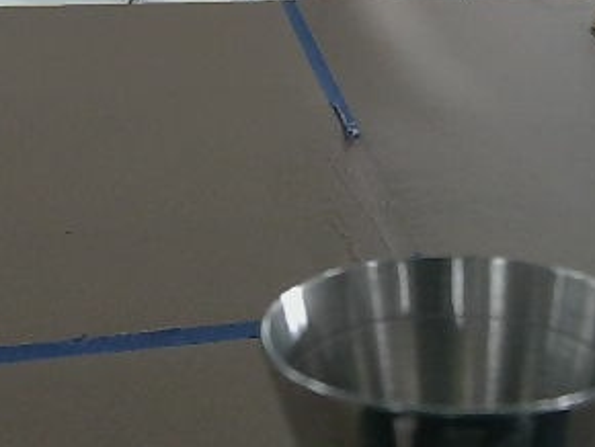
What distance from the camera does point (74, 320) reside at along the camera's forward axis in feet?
1.230

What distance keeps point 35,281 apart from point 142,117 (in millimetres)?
158

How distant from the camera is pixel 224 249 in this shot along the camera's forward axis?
16.42 inches

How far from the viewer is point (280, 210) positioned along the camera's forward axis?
44.7cm

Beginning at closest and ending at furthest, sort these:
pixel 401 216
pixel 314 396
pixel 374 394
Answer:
pixel 314 396, pixel 374 394, pixel 401 216

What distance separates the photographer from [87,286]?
0.395 m

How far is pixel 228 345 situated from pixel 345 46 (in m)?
0.324

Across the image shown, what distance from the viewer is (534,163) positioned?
0.489 metres

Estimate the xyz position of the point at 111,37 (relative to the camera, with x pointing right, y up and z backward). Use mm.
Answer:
(-123, 123, -638)

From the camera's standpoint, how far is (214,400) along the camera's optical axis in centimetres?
33.6

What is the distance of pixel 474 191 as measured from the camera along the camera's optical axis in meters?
0.463

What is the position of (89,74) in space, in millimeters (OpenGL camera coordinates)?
(-126, 90, -586)

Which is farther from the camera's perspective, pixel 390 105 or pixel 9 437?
pixel 390 105

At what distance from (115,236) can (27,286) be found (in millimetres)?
47

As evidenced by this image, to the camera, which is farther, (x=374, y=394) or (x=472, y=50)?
(x=472, y=50)

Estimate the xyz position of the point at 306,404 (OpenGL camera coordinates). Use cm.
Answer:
(0.2, -3.5, -18.6)

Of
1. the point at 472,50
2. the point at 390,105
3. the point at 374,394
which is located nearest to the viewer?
the point at 374,394

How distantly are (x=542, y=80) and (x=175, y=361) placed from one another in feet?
1.099

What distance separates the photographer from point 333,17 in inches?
26.81

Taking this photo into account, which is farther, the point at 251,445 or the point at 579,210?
the point at 579,210

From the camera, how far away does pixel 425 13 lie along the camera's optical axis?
69.7cm

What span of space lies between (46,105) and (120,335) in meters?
0.219

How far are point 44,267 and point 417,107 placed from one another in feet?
0.788
